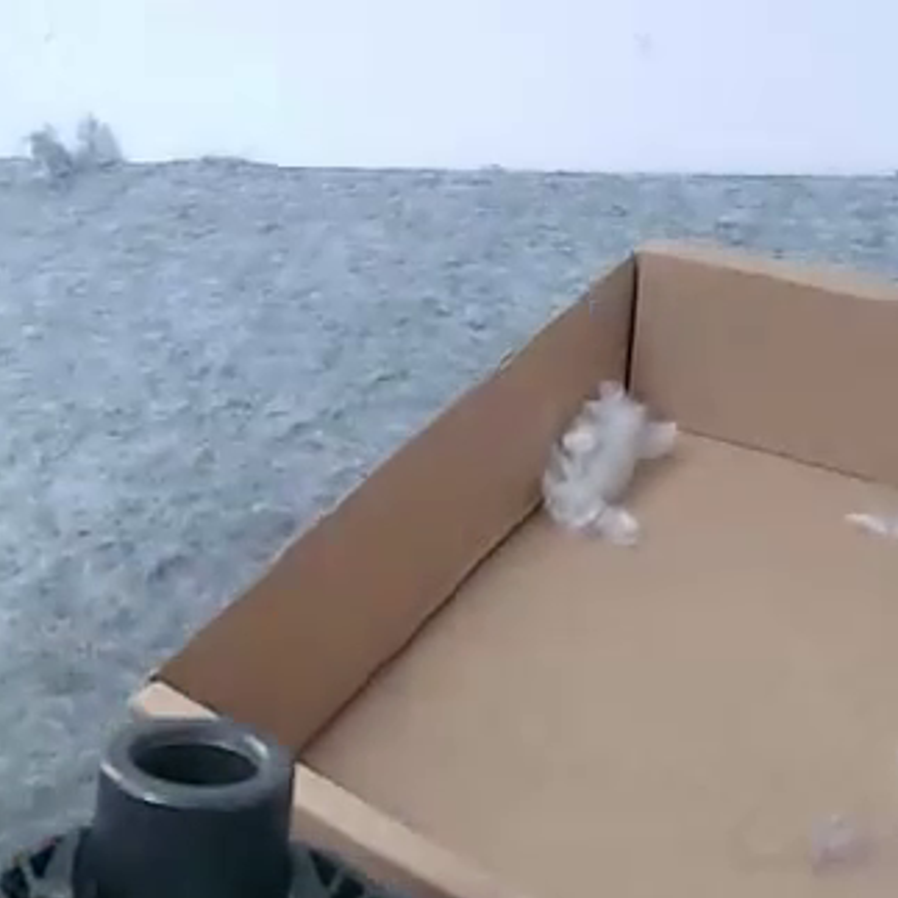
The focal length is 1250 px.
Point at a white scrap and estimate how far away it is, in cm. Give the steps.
Pixel: (613, 432)
Endpoints: (580, 531), (632, 396)
Size in pixels = sqrt((632 - 580)^2 + (531 - 396)^2) = 145 px
True size ≈ 3.0 cm
Depth = focal length * true size / size in pixels = 1250 * 3.0 / 145 = 25.9 cm
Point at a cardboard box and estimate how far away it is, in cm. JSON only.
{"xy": [596, 743], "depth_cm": 21.4}
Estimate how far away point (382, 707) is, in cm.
22.9
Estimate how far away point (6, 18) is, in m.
0.517
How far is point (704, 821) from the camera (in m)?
0.198
